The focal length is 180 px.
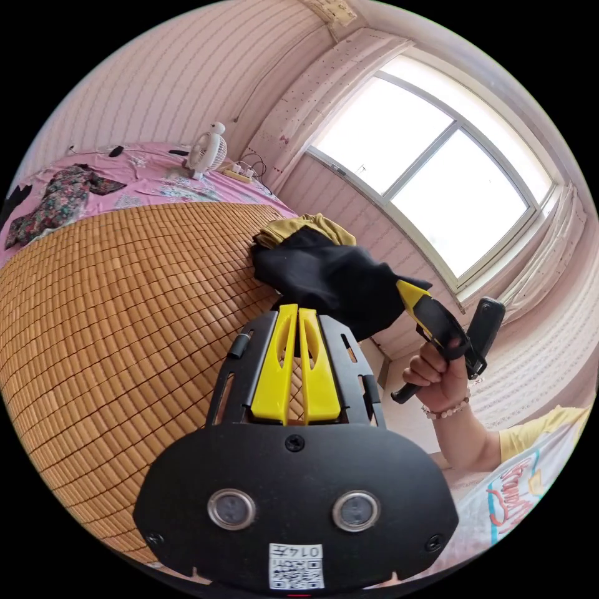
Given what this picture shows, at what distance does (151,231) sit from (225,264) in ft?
0.910

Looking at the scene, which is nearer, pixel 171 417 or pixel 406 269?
pixel 171 417

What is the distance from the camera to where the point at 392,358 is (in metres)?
1.761

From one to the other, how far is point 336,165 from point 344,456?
6.115ft

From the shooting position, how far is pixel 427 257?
119.0cm

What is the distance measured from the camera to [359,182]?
128.2cm

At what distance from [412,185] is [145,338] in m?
1.926

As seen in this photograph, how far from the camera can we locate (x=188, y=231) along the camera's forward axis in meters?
0.484

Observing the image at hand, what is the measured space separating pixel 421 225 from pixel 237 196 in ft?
4.860

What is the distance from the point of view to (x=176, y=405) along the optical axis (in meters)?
0.230

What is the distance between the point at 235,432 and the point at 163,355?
327mm

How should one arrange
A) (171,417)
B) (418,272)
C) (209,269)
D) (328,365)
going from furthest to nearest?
(418,272) → (209,269) → (171,417) → (328,365)

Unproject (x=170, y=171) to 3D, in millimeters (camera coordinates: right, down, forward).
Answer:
(-709, -722, 608)

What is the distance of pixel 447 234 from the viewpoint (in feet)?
3.765

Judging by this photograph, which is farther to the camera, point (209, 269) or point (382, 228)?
point (382, 228)

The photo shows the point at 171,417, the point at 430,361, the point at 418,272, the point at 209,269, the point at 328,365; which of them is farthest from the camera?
the point at 418,272

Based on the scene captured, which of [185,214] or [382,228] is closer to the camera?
[185,214]

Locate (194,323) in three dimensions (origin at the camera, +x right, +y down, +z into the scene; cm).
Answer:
(-23.4, 3.9, 33.9)

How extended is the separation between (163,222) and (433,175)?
1936 millimetres

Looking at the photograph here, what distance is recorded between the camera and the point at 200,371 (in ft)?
0.956

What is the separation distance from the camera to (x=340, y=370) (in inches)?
3.04

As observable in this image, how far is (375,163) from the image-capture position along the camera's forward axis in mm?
1195

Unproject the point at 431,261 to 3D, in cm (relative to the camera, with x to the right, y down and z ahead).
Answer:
(107.5, -36.6, 118.6)
